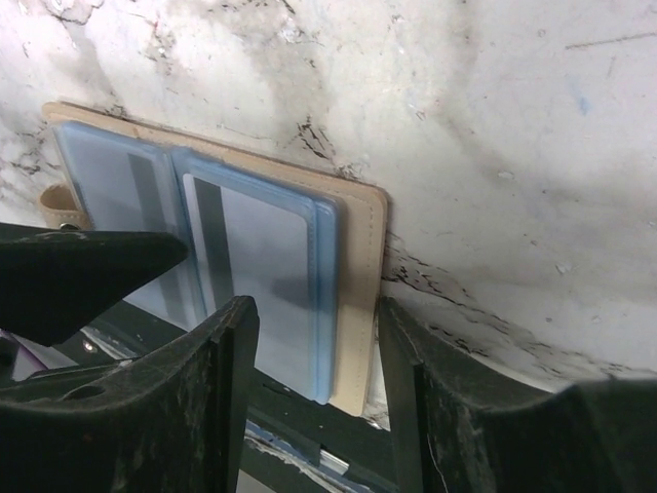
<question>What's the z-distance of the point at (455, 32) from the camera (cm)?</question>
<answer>9.6 centimeters</answer>
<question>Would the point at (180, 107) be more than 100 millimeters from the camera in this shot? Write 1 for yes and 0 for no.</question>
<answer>1</answer>
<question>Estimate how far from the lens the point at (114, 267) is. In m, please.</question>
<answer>0.166 meters</answer>
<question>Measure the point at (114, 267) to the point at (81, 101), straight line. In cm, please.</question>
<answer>7.3 centimeters</answer>
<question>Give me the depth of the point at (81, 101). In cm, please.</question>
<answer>18.2 centimeters</answer>
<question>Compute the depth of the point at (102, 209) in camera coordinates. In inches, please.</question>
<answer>7.8 inches</answer>
